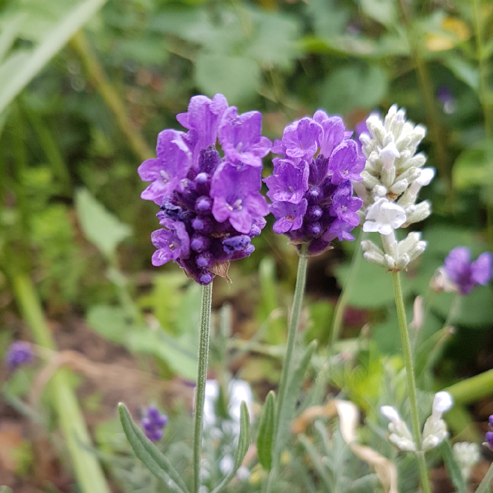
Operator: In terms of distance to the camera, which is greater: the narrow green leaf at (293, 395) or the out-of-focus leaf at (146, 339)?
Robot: out-of-focus leaf
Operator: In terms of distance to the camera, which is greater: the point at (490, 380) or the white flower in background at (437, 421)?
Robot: point at (490, 380)
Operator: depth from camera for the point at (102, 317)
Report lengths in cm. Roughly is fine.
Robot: 24
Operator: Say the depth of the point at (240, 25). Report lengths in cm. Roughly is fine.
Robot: 25
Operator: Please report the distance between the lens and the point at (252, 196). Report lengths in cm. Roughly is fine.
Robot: 10
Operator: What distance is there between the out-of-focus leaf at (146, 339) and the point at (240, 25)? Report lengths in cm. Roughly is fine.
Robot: 12
